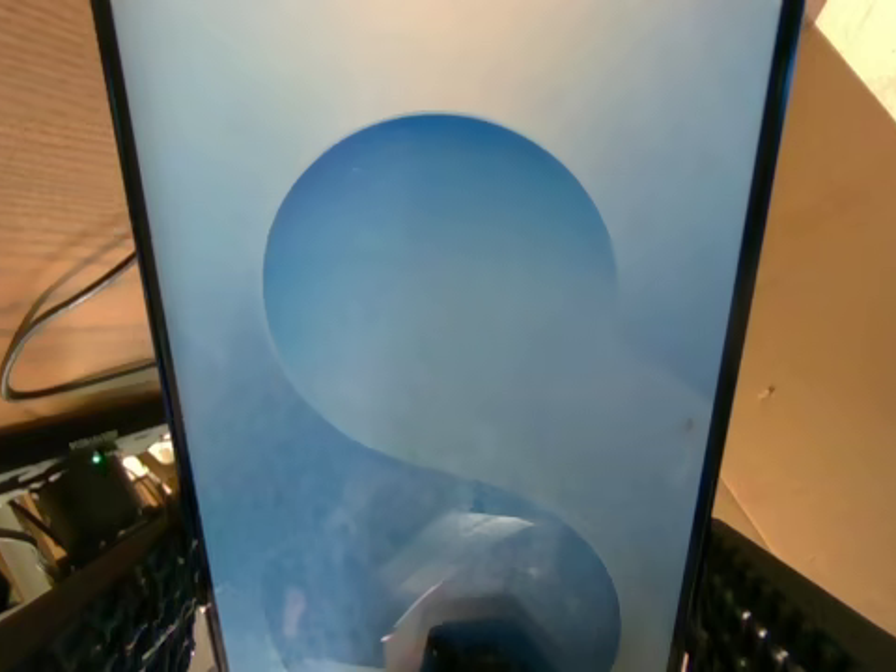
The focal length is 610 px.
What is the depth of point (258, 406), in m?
0.08
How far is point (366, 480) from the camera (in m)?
0.08
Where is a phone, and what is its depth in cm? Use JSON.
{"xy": [448, 180], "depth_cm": 7.1}
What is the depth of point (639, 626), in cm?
9.1
